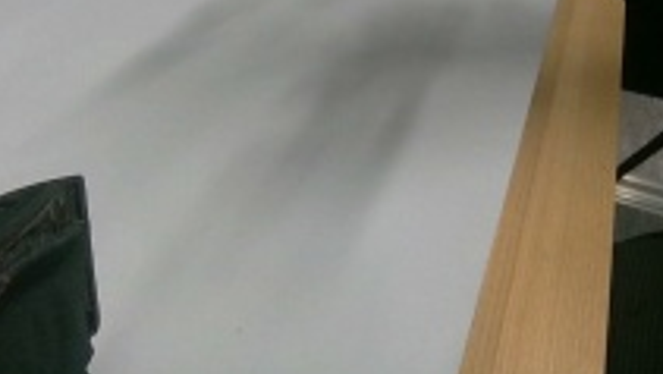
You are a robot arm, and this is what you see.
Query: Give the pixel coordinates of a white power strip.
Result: not visible
Query: i need the depth for the point at [617, 61]
(in centimetres)
Result: 36.3 centimeters
Query: Could you figure out which of the white sheet at [64, 48] and the point at [76, 205] is farther away?
Result: the white sheet at [64, 48]
Query: At which pixel can you see the wooden edge strip, and how far away, in centimetres?
Result: [526, 284], 23.2 centimeters
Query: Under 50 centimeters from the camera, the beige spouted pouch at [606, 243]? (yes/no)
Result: no beige spouted pouch in view
Query: Looking at this photo, what's the depth of the point at [328, 281] (centimetres)?
Result: 20.3 centimeters
